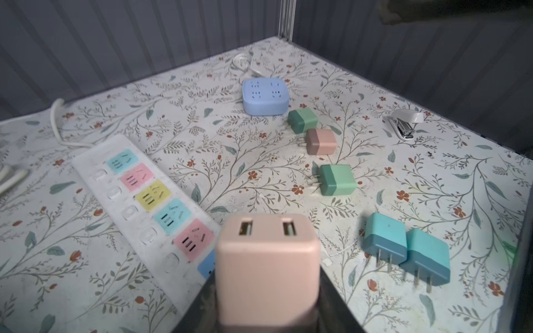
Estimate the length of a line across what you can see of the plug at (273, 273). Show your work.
Real size ≈ 3.8 cm
Edges: (215, 273), (319, 273)
Size in the image = 319 - 215 = 104 px
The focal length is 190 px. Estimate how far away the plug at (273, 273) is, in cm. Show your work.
Distance from the camera = focal length · real size / size in the image = 190 · 3.8 / 104 = 6.9 cm
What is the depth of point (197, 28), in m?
0.52
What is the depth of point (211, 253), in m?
0.20
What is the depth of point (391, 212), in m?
0.28
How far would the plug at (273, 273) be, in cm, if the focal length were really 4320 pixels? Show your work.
Distance from the camera = focal length · real size / size in the image = 4320 · 3.8 / 104 = 157.8 cm
